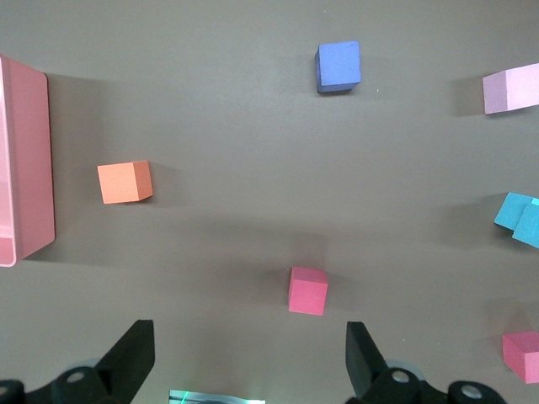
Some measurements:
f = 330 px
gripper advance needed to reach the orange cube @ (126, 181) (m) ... 0.365
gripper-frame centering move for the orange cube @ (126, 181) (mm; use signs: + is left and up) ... [+224, +69]
